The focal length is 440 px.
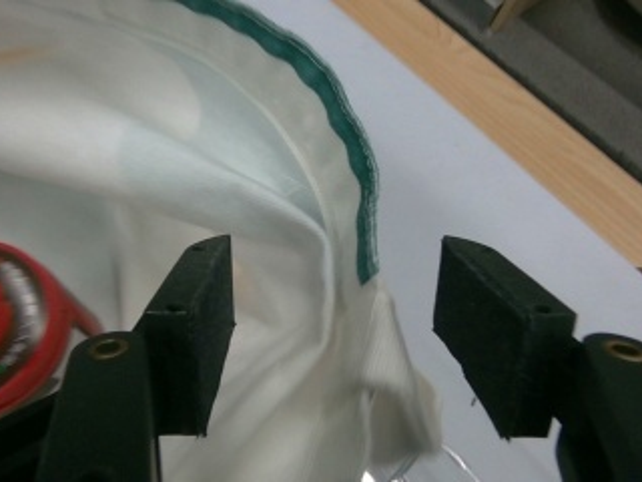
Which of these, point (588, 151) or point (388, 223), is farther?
point (588, 151)

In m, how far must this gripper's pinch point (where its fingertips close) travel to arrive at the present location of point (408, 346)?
0.151

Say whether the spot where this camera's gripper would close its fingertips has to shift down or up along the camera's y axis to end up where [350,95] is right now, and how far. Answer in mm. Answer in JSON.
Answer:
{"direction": "up", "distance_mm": 112}

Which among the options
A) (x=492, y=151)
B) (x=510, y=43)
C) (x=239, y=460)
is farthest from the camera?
(x=510, y=43)

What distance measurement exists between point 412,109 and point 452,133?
0.034 m

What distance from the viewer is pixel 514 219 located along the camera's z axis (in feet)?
0.974

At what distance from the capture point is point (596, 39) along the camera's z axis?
4.565ft

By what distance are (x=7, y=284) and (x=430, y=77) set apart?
1.095 feet

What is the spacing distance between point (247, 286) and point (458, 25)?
1366 millimetres

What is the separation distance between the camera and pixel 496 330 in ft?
0.258

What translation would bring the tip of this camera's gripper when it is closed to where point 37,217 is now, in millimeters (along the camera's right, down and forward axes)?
(-162, -19, 122)

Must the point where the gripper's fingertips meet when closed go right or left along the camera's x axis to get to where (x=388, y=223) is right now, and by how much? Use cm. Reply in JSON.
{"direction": "right", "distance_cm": 3.9}

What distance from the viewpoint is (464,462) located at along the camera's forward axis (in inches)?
8.92

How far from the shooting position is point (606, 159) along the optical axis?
363mm

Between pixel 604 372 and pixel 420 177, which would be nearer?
pixel 604 372

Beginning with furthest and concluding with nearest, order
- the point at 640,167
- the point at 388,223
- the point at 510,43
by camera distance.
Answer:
the point at 510,43 → the point at 640,167 → the point at 388,223

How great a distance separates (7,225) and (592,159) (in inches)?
16.39

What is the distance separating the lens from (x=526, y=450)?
9.26 inches

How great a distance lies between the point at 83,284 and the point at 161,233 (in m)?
0.048

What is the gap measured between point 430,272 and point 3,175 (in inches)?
10.11

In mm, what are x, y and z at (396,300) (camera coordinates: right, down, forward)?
(43, 34, 257)

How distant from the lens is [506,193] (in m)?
0.305

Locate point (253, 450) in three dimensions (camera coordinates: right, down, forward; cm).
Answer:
(-3.1, 9.6, 19.8)

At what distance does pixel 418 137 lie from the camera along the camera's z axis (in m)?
0.312

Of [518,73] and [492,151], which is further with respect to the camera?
[518,73]

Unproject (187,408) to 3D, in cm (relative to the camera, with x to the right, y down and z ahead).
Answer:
(-2.3, 2.8, 7.2)

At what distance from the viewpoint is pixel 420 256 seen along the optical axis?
272 mm
